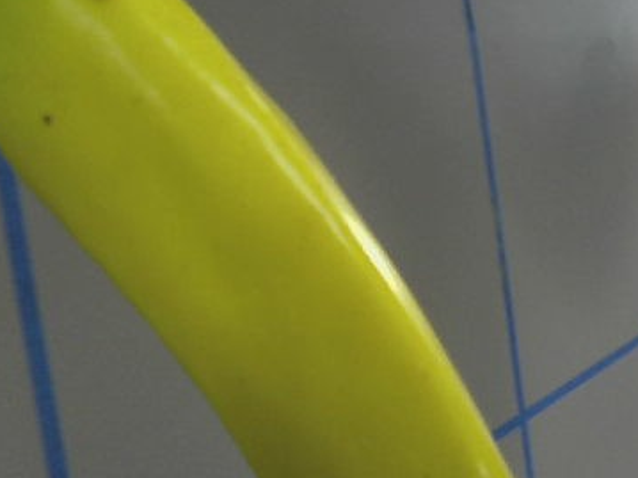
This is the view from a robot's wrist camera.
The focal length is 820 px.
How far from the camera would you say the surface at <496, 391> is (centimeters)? Roughly 67.6 cm.
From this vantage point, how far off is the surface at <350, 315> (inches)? I'd say 4.6 in.
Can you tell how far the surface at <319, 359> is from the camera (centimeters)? It's roughly 11.5 cm from the lens.
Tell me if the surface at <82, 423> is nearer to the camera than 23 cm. no
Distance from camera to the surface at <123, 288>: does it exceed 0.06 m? yes
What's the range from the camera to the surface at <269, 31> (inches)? It's about 20.0 in away.
